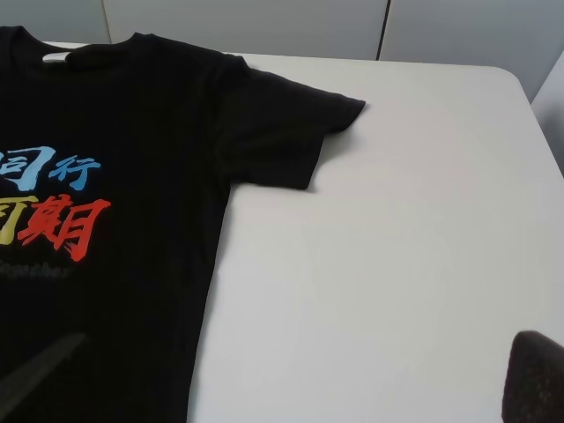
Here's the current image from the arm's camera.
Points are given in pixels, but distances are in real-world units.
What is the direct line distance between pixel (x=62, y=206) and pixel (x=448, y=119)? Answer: 40 cm
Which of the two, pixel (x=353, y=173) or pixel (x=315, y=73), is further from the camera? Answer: Pixel (x=315, y=73)
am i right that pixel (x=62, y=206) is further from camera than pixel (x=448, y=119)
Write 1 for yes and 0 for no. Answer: 0
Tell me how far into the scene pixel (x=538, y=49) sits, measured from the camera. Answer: 76 cm
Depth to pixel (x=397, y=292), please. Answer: 43 cm
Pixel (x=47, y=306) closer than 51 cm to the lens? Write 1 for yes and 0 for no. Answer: 1
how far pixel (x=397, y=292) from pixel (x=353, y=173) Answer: 14 cm
